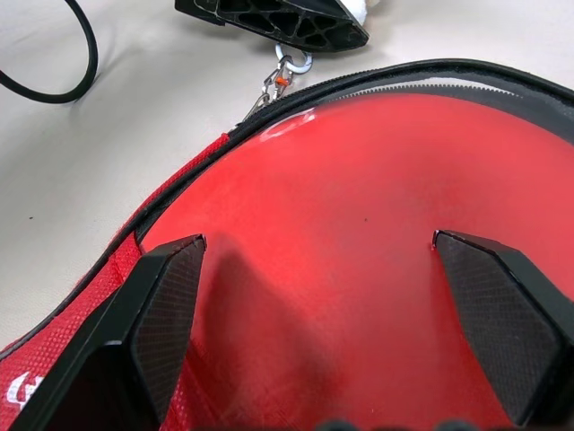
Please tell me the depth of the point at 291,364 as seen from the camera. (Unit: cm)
It's roughly 9.4 cm from the lens.
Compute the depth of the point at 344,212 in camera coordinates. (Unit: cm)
It's 11.3 cm away.
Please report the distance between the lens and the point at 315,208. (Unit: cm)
About 11.5 cm from the camera.
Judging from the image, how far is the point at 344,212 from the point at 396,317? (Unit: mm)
Looks like 35 mm.
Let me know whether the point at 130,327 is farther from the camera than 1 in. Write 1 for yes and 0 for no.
1
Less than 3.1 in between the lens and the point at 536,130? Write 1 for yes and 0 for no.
0
